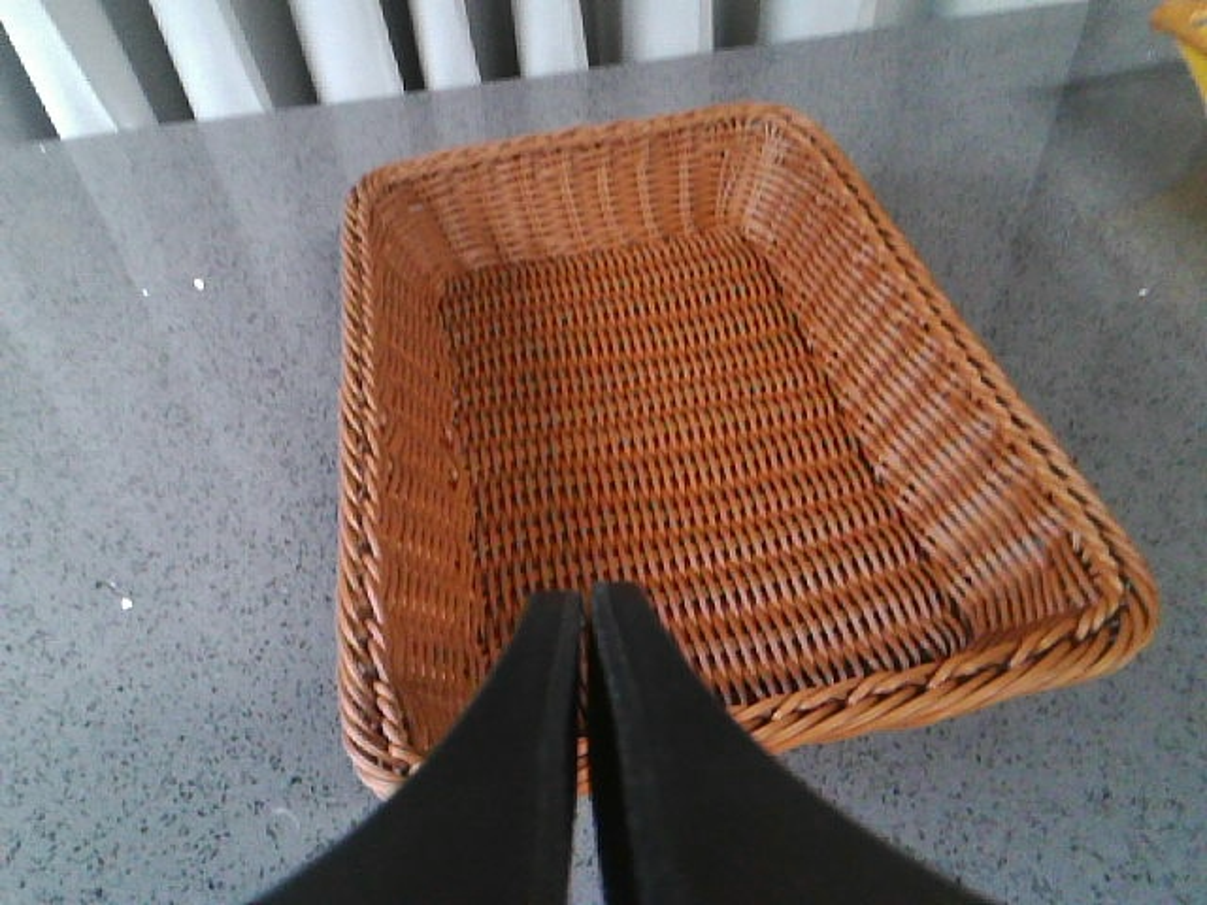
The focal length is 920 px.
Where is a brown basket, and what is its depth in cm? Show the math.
Pixel: (406, 545)
Endpoints: (342, 492), (1011, 390)
Size in the image = √((1011 - 342)² + (492 - 390)²) = 677 px
Physical size ≈ 24.0 cm
Distance = focal length × physical size / size in the image = 920 × 24.0 / 677 = 32.6 cm
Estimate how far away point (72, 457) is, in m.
0.429
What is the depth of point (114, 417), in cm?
44.5
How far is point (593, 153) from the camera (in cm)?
48.0
